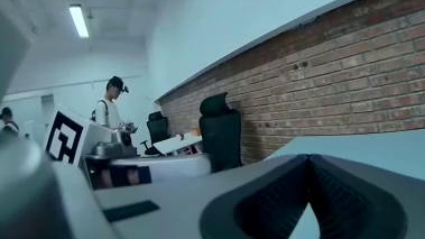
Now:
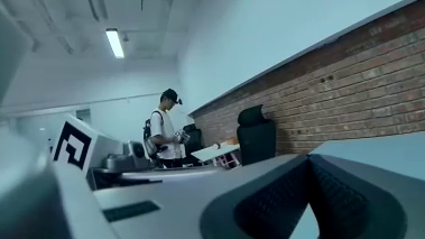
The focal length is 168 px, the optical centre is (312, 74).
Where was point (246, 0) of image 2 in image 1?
out of view
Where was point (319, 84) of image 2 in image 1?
[291, 71]
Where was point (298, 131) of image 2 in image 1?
[266, 124]
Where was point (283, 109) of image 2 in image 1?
[250, 98]
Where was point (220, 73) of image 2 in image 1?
[185, 55]
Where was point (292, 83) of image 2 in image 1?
[261, 69]
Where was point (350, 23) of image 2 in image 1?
out of view
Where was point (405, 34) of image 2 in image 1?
[395, 17]
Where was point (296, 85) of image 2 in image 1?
[265, 72]
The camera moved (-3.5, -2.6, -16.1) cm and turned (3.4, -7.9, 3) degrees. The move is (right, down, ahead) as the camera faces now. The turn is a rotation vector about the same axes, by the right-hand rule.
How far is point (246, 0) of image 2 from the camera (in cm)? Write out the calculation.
In image 1: out of view, so can't triangulate
Estimated depth ≈ 152.3 cm
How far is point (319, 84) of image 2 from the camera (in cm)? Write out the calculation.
In image 1: (291, 71)
Lens distortion: small
Corrected for the turn = (291, 71) rotated by (-3.4, 7.9, -3) degrees = (314, 81)
Parallax in x = 314 - 319 = -5 px, too small to triangulate
Estimated depth ≈ 122.6 cm
